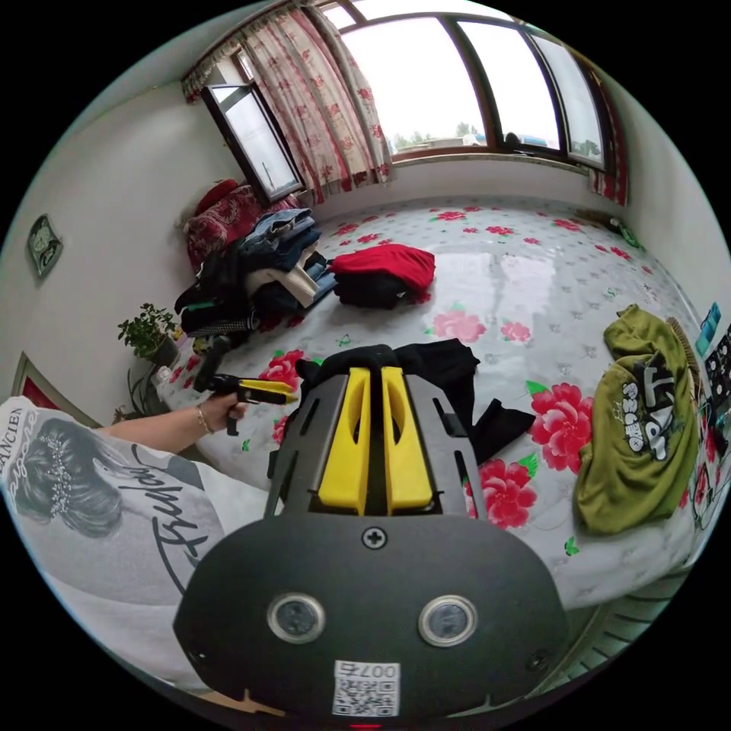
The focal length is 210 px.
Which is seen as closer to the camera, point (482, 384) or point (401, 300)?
point (482, 384)

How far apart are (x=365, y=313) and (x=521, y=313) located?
1.850 ft

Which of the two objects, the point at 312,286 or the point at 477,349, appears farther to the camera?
the point at 312,286

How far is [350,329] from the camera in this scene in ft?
2.531

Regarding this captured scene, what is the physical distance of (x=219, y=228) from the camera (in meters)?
1.339

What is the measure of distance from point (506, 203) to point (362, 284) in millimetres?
1719

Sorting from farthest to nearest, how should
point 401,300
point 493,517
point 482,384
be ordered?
1. point 401,300
2. point 482,384
3. point 493,517

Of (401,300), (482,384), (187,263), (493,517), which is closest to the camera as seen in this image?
(493,517)

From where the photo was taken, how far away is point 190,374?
1026mm

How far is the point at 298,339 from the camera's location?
2.736ft

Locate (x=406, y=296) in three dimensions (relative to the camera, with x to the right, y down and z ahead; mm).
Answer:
(154, -286, 769)

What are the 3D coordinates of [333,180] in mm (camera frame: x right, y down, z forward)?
(-304, -1835, 1551)

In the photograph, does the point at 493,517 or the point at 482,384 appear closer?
the point at 493,517

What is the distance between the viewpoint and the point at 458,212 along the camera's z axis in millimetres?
1259

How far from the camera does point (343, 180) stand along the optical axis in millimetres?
1526

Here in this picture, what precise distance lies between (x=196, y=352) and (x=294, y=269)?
78.6cm

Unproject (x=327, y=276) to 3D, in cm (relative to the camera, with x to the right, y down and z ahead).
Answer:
(-18.7, -47.7, 98.7)

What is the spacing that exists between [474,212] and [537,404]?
1.548m

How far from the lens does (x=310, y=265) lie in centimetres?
88.0

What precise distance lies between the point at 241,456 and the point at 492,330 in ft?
2.848

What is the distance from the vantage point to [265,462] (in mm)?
541

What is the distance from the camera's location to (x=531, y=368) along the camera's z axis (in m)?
0.470

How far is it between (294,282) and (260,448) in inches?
24.89
